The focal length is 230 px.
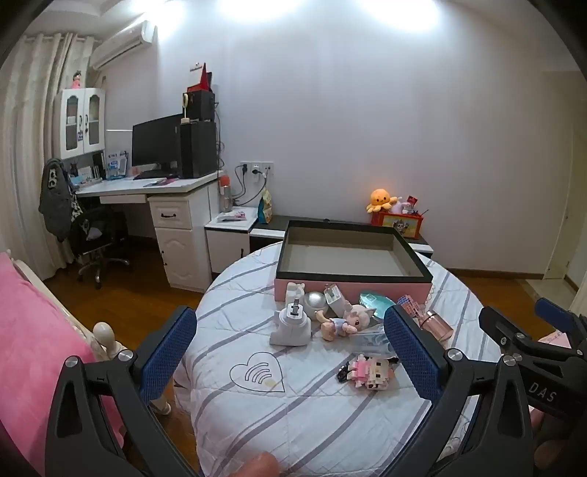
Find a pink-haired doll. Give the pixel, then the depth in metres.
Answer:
(349, 321), 0.296 metres

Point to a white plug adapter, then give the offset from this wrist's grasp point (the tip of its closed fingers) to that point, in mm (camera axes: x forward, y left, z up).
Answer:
[292,325], offset (147, -5, -73)

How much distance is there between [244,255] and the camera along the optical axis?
1.437 metres

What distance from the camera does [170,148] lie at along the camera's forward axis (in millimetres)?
1406

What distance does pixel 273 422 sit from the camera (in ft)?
0.601

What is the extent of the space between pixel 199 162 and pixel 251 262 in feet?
3.656

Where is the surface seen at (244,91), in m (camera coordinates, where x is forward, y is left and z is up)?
(1.323, 0.312, 1.066)

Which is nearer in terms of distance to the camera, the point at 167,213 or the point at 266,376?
the point at 266,376

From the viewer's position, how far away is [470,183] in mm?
1323

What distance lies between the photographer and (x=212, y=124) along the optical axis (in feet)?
4.364

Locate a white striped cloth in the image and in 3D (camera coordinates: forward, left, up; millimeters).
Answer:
[257, 400], at (208, 35, -179)

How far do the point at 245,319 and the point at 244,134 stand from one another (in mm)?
1462

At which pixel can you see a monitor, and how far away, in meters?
[158,147], 1.412 meters

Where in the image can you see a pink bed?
(33, 330)

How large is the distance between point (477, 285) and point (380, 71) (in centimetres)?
195.8

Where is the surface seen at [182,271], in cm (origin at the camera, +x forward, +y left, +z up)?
(138.5, 70.6, -19.7)

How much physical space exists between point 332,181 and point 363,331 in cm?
135.7

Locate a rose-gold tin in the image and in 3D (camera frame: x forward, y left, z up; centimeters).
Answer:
(437, 323), at (26.6, -22.1, -12.1)

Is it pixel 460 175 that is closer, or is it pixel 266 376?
pixel 266 376

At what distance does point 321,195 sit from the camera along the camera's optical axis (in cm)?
158.1

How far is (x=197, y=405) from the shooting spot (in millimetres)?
202

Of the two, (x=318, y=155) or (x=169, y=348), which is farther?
(x=318, y=155)

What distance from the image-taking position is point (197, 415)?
19.3 centimetres
